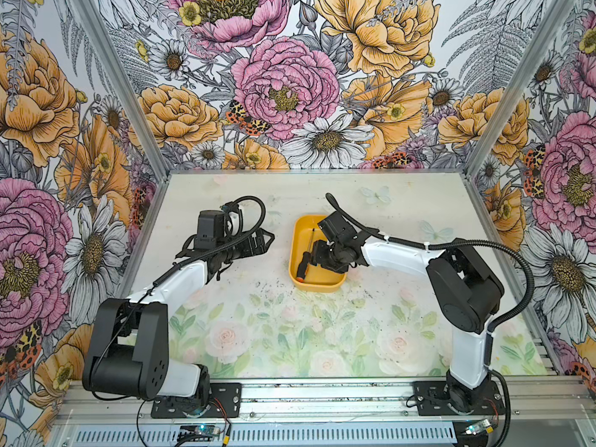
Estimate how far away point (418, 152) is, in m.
1.223
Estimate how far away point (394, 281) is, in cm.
95.5
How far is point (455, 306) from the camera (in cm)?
51.6
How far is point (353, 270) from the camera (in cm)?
97.5
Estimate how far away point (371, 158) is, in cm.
124.0
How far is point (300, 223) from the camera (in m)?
1.014
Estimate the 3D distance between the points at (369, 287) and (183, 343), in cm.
52.6
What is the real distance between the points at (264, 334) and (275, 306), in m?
0.080
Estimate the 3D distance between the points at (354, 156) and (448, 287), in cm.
79.3
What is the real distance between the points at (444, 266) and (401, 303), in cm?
44.1
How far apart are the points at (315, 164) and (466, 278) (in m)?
0.790
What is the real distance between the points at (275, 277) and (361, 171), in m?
0.577
